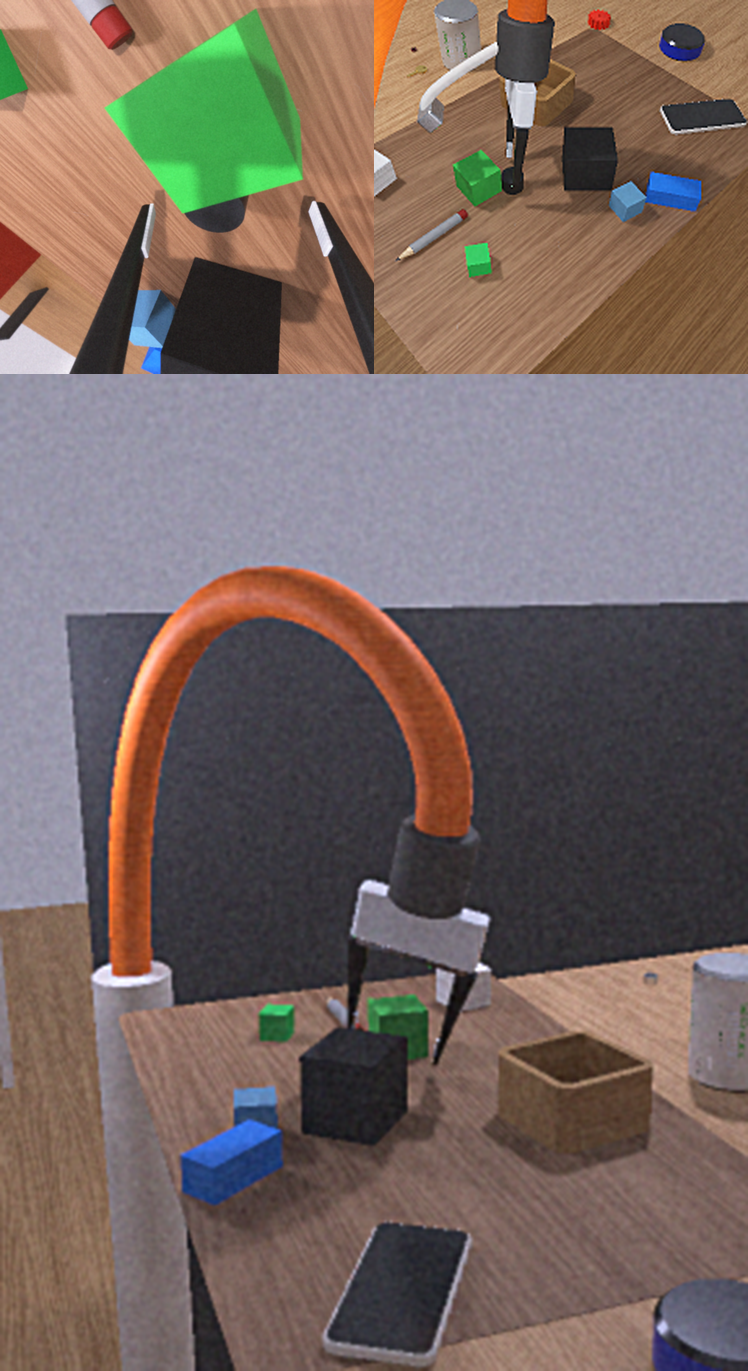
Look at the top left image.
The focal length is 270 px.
1. I need to know: is the spot at [108, 169] nearer the camera than the spot at [188, 45] is? Write 1 for yes and 0 for no.
0
2. How much distance separates the camera from the block @ [216, 119]? (in millimetres)
79
3. Less than 58 millimetres from the camera: is that where the spot at [63, 32] is? Write 1 for yes and 0 for no.
0
